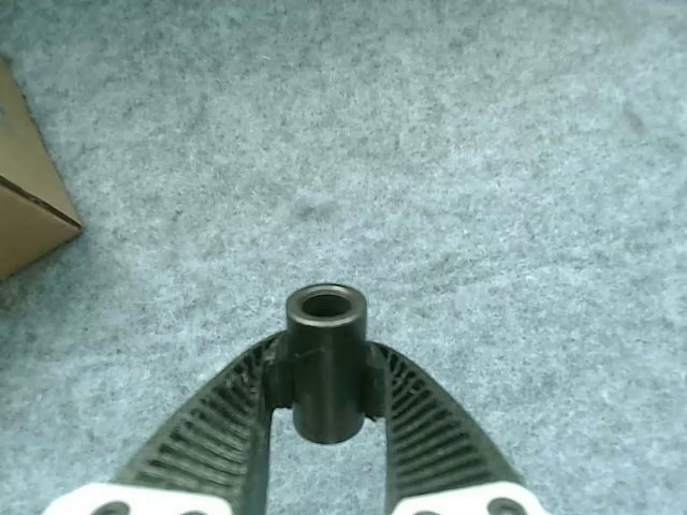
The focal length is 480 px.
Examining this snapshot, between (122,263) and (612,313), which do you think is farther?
(122,263)

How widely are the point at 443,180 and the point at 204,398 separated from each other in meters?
0.124

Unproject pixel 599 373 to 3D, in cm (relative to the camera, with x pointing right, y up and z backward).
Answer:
(8.0, -3.8, -16.0)

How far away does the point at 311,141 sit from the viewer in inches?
7.67

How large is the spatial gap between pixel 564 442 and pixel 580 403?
1.3 centimetres

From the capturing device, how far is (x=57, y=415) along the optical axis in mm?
172

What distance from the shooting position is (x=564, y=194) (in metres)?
0.179

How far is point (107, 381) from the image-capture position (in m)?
0.174

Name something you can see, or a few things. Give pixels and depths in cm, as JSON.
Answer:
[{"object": "dark sleeve", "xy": [324, 348], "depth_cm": 10.0}]

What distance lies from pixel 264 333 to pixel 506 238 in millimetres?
94

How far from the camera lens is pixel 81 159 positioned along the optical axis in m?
0.202

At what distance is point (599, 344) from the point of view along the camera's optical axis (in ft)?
0.534

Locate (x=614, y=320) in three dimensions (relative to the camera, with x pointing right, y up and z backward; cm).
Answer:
(8.8, -2.1, -16.5)

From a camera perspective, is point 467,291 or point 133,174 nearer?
point 467,291

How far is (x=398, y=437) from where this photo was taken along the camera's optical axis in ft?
0.292

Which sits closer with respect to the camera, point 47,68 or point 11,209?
point 11,209

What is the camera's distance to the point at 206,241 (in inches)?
7.32

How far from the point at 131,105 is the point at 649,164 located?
209 mm
